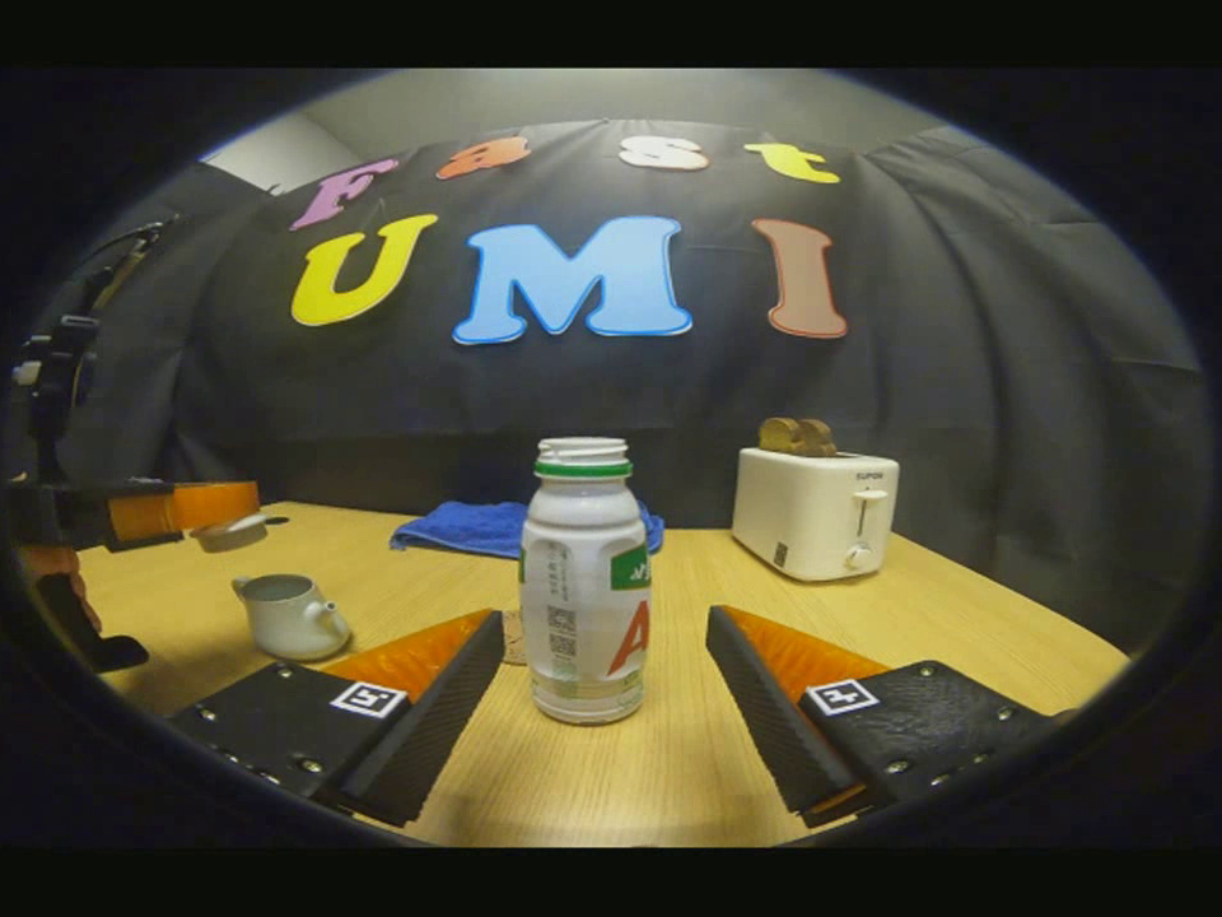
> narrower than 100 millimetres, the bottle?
yes
